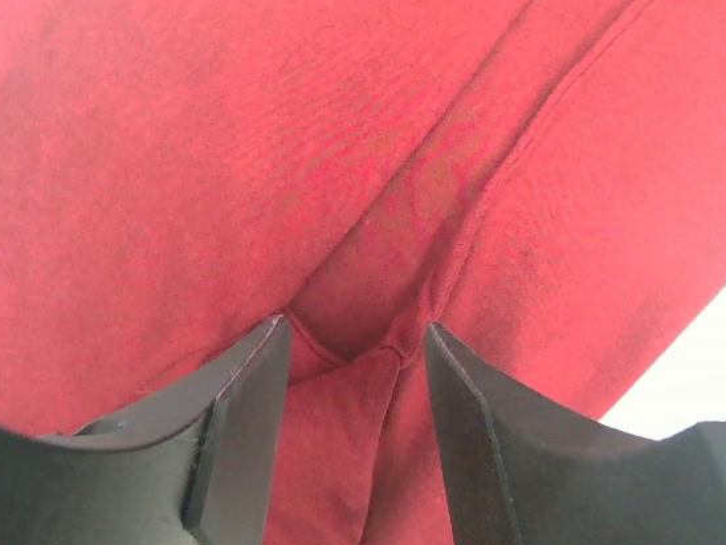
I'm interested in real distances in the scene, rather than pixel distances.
range the point at x=566, y=116 to the point at x=383, y=508:
147 mm
nearer of the point at x=632, y=350 and the point at x=341, y=122:
the point at x=341, y=122
range to the point at x=566, y=116:
169 mm
the point at x=383, y=508/the point at x=708, y=455 closer to camera:
the point at x=708, y=455
the point at x=410, y=284 camera depth:
178 mm
the point at x=131, y=88 distance to camera:
157 mm
